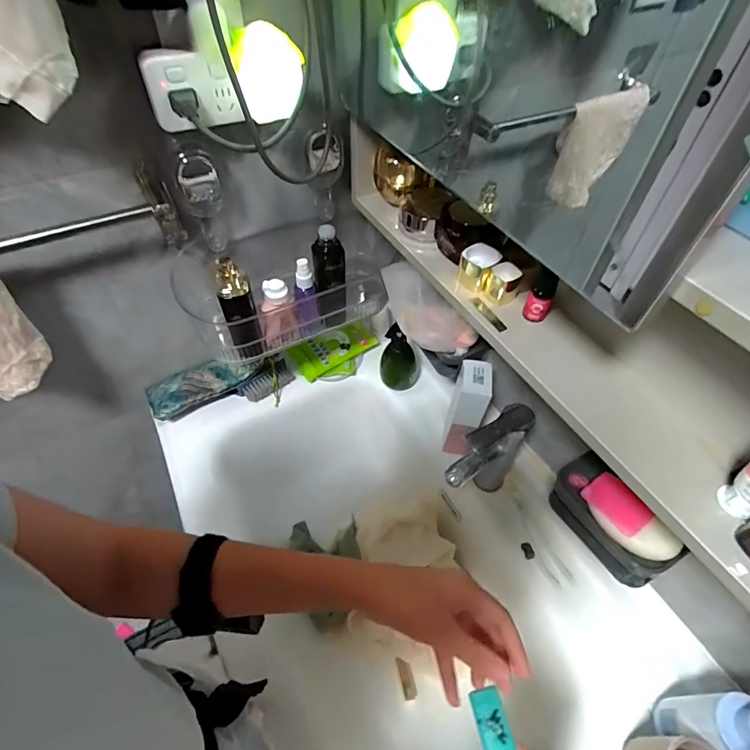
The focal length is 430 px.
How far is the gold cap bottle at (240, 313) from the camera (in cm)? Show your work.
Endpoints: (224, 256), (251, 358)
Physical size: about 13.5 cm
Apparent size = sqrt((251 - 224)^2 + (358 - 256)^2) = 106 px
Depth = focal length * physical size / apparent size = 430 * 13.5 / 106 = 54.8 cm
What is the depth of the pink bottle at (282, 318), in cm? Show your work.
Endpoints: (273, 278), (283, 347)
Physical size: about 9.5 cm
Apparent size = sqrt((283 - 273)^2 + (347 - 278)^2) = 70 px
Depth = focal length * physical size / apparent size = 430 * 9.5 / 70 = 58.4 cm
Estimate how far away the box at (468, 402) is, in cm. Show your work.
Endpoints: (481, 360), (456, 455)
Physical size: about 14.5 cm
Apparent size = sqrt((481 - 456)^2 + (455 - 360)^2) = 98 px
Depth = focal length * physical size / apparent size = 430 * 14.5 / 98 = 63.6 cm
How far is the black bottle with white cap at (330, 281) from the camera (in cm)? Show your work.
Endpoints: (326, 223), (334, 326)
Physical size: about 14.3 cm
Apparent size = sqrt((334 - 326)^2 + (326 - 223)^2) = 103 px
Depth = focal length * physical size / apparent size = 430 * 14.3 / 103 = 59.7 cm
